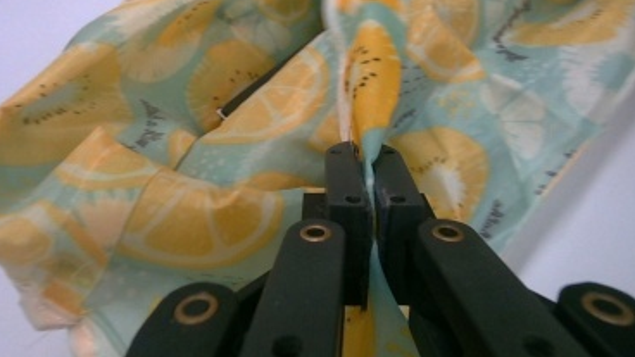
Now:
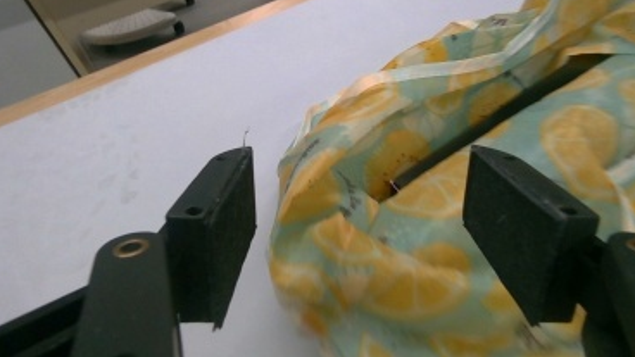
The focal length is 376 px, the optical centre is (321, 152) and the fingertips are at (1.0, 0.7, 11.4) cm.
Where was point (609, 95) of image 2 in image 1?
out of view
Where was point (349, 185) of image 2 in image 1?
[152, 116]
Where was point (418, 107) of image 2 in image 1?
[250, 11]
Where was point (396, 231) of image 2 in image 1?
[206, 168]
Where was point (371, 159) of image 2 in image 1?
[192, 81]
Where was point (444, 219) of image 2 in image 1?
[269, 140]
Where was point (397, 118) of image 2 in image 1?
[221, 24]
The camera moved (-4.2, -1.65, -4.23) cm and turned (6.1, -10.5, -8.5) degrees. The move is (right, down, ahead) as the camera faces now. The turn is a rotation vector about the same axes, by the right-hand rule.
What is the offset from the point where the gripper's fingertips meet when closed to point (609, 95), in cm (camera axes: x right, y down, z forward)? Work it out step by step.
Match in image 1: out of view, so can't triangulate
Depth by eye ≈ 19.1 cm
Right of the camera ≈ 14.8 cm
Down from the camera ≈ -2.9 cm
Offset = (right, down, depth) − fingertips = (14.8, -2.9, 19.1) − (1.0, 0.7, 11.4) = (13.8, -3.6, 7.7) cm
Would closing now pinch that exact spot? no
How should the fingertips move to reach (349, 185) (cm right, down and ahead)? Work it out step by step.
Match in image 1: (152, 116)
Lens distortion: small
Without the rotation = (152, 116) rotated by (-6.1, 10.5, 8.5) degrees = (234, 139)
Shift in x = 234 − 349 = -115 px
Pixels from centre = 234 − 321 = -87 px
Depth = (focal length × move right − pixels from centre × move ahead) / shift = (376 × (-4.2) − (-87) × (-4.23)) / (-115) = (-1579.2 − 368.01) / (-115) = -1947.21 / (-115) = 16.9 cm
Right of the camera = (x − centre x) × depth / focal length = (349 − 321) × 16.9 / 376 = 1.3 cm
Down from the camera = (y − centre y) × depth / focal length = (185 − 152) × 16.9 / 376 = 1.5 cm
Offset = (right, down, depth) − fingertips = (1.3, 1.5, 16.9) − (1.0, 0.7, 11.4) = (0.3, 0.8, 5.5) cm
Would closing now pinch that exact spot? no
